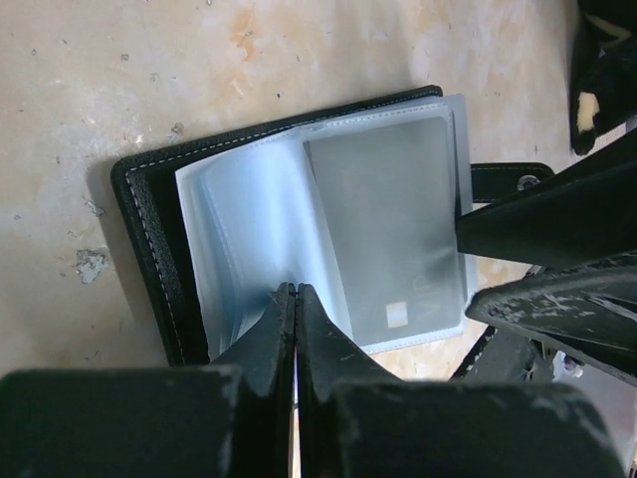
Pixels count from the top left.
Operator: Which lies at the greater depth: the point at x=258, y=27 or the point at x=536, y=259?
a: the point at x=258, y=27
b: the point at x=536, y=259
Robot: b: the point at x=536, y=259
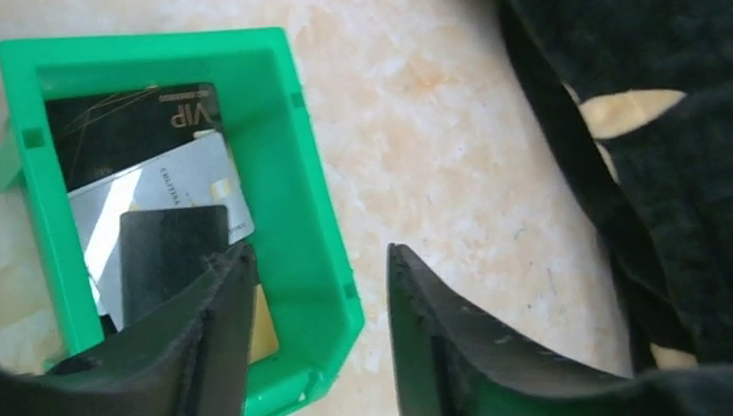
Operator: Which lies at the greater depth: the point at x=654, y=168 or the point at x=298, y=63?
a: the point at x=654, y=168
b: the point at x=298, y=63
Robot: a: the point at x=654, y=168
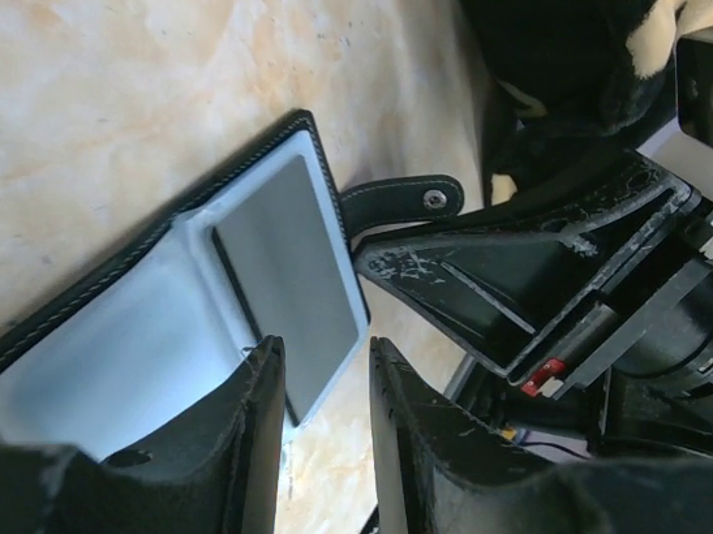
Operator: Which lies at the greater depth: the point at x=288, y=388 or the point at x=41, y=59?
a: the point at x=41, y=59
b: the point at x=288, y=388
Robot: b: the point at x=288, y=388
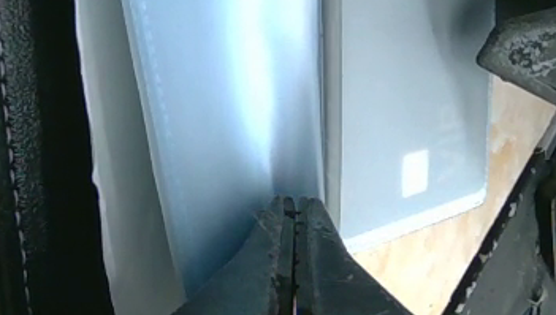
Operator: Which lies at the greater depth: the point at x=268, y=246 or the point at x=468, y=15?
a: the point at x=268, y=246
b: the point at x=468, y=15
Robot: b: the point at x=468, y=15
